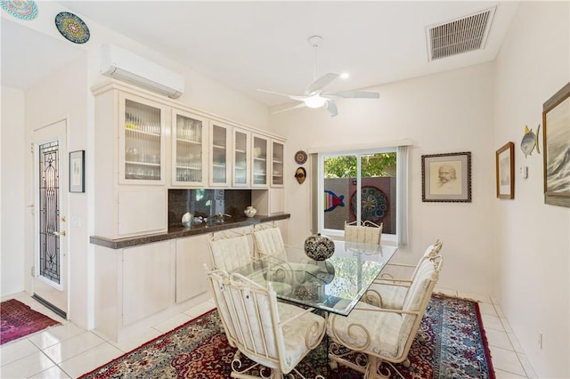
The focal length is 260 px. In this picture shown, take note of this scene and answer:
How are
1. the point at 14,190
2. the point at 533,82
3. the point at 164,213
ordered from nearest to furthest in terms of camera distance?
the point at 533,82, the point at 164,213, the point at 14,190

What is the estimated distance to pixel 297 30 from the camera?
8.62 ft

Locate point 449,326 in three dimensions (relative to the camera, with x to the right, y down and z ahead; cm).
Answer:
(160, 134, 255)

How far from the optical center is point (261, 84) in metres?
4.02

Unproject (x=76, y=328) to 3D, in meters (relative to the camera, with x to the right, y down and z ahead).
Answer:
(-2.05, 1.37, 2.57)

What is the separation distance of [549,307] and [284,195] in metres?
3.63

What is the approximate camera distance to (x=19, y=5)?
2137 millimetres

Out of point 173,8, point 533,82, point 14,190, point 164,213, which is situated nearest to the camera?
point 533,82

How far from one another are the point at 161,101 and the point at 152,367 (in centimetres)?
243

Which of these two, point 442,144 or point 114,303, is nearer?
point 114,303

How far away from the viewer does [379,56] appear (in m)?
3.13

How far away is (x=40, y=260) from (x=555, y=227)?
5061mm

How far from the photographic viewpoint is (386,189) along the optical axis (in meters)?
3.95

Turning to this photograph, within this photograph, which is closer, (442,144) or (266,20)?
(266,20)

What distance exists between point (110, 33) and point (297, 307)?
3216 mm

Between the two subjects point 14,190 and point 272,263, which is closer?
point 272,263

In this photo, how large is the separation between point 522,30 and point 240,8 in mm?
2426

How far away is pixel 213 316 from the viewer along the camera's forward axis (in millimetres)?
2801

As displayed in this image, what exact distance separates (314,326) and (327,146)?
316 cm

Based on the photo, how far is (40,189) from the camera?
3303 millimetres

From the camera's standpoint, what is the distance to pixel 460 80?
3424 mm

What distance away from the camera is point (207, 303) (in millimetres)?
3131

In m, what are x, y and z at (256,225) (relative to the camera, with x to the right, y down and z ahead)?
(-0.44, 0.54, 3.94)
